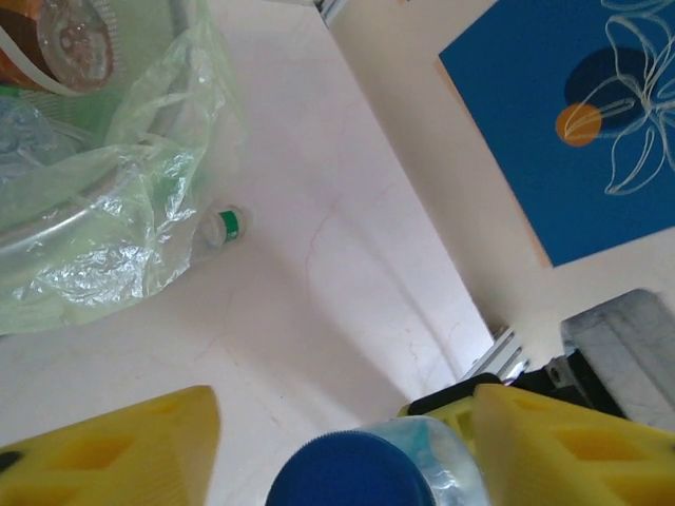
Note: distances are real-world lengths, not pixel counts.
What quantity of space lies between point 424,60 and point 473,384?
0.707m

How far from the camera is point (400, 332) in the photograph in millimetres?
605

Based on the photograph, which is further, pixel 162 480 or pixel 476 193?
pixel 476 193

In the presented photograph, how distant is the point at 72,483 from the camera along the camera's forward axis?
0.193 ft

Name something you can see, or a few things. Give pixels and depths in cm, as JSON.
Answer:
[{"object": "green-capped bottle", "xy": [224, 224], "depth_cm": 44.5}, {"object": "bin", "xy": [105, 211], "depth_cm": 14.9}]

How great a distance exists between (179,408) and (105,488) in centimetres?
2.4

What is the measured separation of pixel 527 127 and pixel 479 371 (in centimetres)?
40.3

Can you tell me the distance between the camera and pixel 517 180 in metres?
0.691

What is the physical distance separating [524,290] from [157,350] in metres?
0.612

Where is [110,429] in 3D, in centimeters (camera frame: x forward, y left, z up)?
(7.2, 4.0, -3.1)

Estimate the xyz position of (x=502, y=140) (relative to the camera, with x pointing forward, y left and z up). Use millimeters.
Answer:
(688, -274, 186)

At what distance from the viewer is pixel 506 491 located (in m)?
0.077

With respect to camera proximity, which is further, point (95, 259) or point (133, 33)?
point (133, 33)

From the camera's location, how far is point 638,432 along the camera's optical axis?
0.068 meters

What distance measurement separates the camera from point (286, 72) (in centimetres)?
66.3

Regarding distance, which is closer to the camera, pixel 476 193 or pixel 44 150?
pixel 44 150

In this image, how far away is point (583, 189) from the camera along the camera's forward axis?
0.627 meters

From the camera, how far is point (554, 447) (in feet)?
0.211
